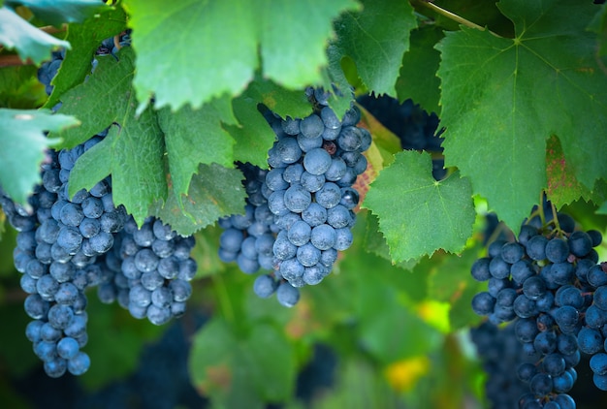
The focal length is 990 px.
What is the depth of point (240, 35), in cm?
49.6
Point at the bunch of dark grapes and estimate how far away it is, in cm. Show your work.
Pixel: (299, 201)
Opposite edges: (262, 296), (328, 94)
Size in the image = √((328 − 262)² + (296 − 94)²) = 213 px
True size ≈ 12.1 cm
Depth = focal length × true size / size in the image = 990 × 12.1 / 213 = 56.2 cm
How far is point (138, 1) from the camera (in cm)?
51.3
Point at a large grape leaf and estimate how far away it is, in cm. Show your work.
Pixel: (121, 141)
Opposite edges: (98, 57), (141, 224)
Size in the image = √((141 − 98)² + (224 − 57)²) = 172 px
True size ≈ 9.8 cm
Depth = focal length × true size / size in the image = 990 × 9.8 / 172 = 56.4 cm
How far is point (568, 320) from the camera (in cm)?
56.1
